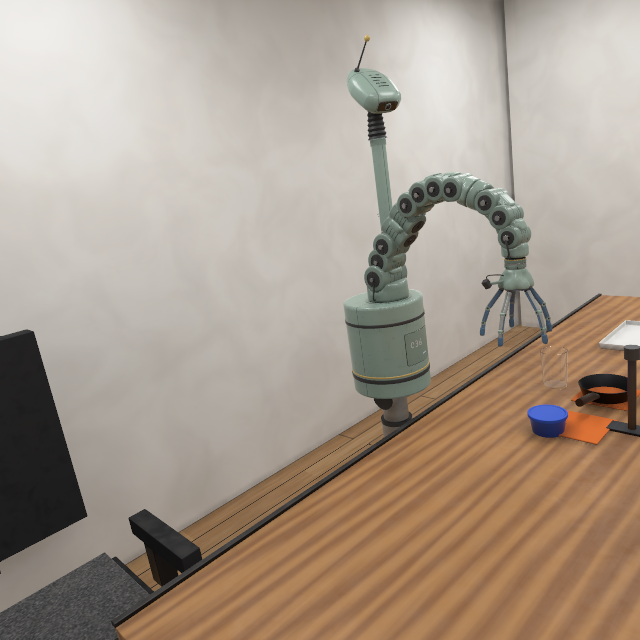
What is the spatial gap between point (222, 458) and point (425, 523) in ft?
6.45

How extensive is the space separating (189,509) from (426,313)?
2283mm

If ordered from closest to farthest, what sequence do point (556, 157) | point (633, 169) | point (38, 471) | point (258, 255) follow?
1. point (38, 471)
2. point (258, 255)
3. point (633, 169)
4. point (556, 157)

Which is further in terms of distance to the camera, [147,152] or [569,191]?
[569,191]

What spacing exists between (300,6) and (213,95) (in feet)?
2.80

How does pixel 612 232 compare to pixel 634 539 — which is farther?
pixel 612 232

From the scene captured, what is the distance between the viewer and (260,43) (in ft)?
9.50

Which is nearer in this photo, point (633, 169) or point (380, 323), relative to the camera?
point (380, 323)

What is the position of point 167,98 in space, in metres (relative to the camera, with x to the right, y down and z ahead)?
(-0.724, -1.051, 2.550)

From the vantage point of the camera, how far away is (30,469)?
1.69 metres

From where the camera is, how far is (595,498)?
1149mm

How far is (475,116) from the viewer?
4.44 meters

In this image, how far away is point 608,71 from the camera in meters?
4.12

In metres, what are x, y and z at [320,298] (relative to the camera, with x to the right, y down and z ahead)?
(0.003, -0.134, 3.360)

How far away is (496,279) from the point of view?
192.91 inches

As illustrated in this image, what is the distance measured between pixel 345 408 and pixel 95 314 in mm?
1794

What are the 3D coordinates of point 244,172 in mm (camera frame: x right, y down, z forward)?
(-406, -793, 2889)

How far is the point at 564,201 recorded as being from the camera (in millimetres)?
4611

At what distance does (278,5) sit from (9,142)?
5.461ft

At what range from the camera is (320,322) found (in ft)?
11.08

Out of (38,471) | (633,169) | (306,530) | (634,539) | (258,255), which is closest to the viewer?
(634,539)

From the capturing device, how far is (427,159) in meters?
4.02

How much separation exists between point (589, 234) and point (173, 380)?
12.075 feet
